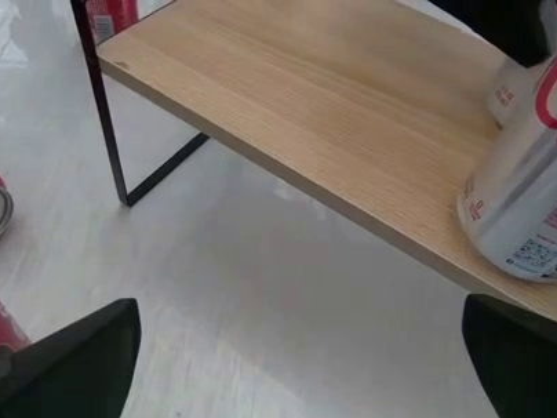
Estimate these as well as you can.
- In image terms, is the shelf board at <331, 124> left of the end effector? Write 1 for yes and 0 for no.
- 0
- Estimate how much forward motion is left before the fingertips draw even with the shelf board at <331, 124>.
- Close to 164 millimeters.
